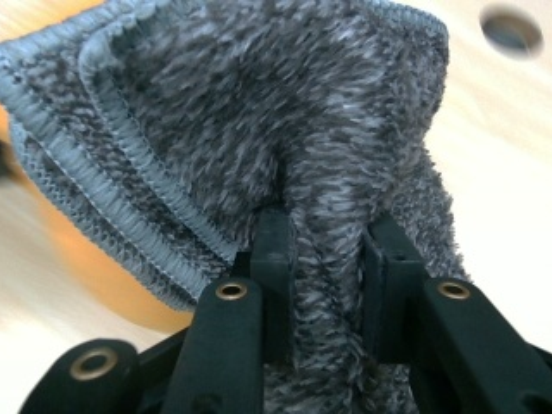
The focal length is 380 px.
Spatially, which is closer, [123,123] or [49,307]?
[123,123]

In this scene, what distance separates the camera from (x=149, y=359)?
0.214ft

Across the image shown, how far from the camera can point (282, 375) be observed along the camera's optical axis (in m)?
0.086

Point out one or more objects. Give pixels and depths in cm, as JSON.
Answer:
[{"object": "grey knitted cloth", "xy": [269, 121], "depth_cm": 9.0}]

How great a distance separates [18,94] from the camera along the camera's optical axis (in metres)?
0.072

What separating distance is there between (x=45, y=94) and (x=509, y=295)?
8.97 inches

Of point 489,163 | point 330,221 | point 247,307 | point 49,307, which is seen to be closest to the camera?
point 247,307

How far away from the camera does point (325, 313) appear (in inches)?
3.38

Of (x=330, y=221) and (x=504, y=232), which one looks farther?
(x=504, y=232)

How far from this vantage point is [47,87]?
73 millimetres

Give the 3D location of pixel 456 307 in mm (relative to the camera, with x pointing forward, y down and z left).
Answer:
(64, 18, -31)

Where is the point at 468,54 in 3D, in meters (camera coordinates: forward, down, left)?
(0.278, -0.116, -0.146)

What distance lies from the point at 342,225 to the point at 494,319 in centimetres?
3.6

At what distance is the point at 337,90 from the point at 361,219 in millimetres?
30

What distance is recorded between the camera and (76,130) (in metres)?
0.077

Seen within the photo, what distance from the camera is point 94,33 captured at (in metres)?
0.076

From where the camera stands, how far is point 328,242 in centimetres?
8.6

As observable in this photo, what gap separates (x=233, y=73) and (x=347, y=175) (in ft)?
0.112
